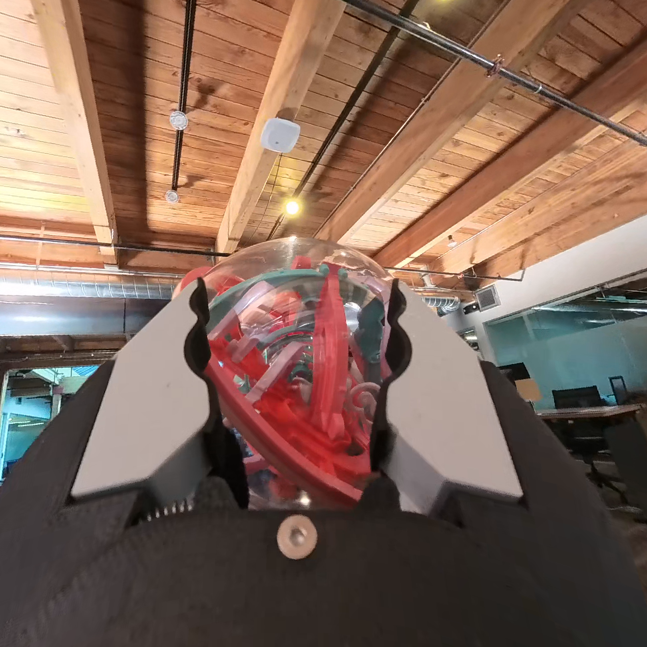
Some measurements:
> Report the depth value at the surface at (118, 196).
2.99 m
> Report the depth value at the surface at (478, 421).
0.08 m
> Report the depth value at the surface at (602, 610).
0.05 m
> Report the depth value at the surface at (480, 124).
2.96 m
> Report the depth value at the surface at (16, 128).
2.16 m
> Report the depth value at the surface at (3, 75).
1.84 m
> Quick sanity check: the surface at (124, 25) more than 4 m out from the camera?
No
